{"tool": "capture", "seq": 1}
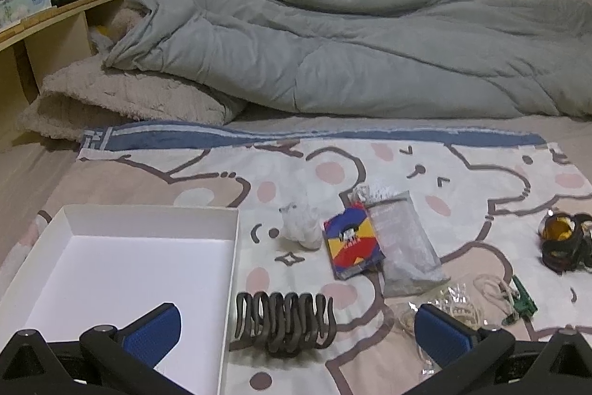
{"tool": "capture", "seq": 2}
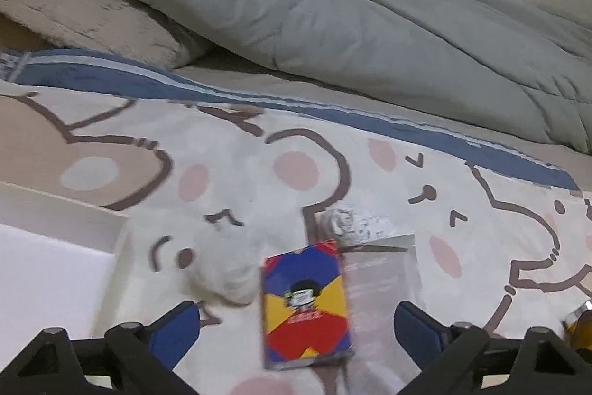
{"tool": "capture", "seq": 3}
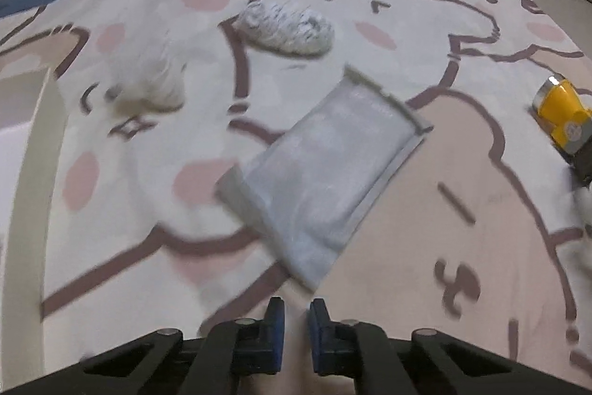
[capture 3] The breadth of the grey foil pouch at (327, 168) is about 7 centimeters.
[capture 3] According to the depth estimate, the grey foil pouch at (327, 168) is 21 centimeters from the camera.
